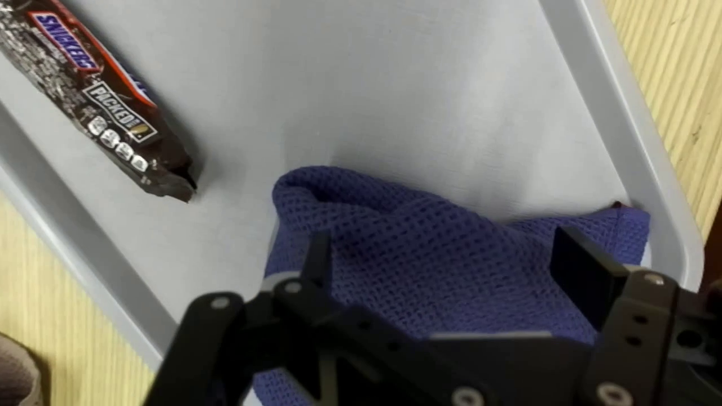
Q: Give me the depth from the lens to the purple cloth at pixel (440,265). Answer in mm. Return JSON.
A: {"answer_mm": 173}
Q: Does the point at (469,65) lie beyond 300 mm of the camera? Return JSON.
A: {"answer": false}
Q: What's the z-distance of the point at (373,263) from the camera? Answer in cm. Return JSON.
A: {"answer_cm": 17.1}
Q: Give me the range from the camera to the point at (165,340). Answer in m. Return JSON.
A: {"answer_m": 0.237}
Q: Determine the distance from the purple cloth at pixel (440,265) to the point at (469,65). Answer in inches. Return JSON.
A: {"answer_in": 4.3}
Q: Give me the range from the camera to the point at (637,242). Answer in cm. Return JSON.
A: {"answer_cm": 22.5}
